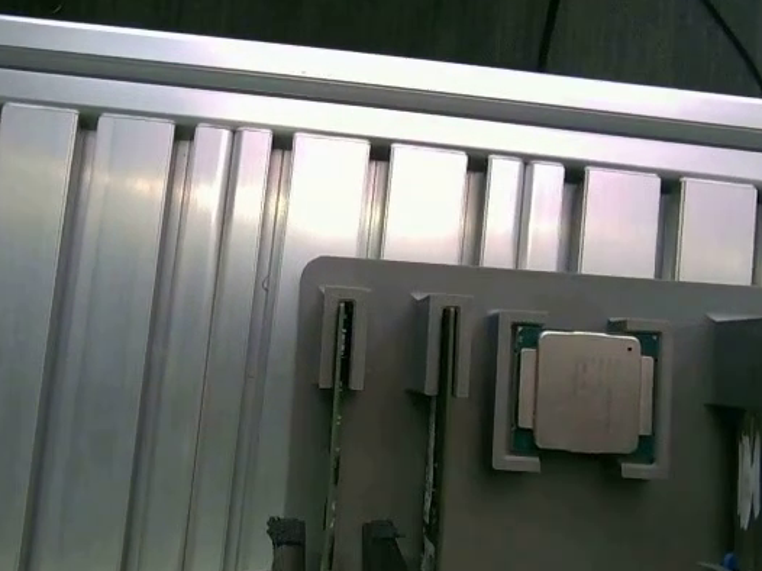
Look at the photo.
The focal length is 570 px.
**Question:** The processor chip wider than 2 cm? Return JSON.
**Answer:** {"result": true}

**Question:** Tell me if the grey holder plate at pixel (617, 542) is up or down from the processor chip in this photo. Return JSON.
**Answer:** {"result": "down"}

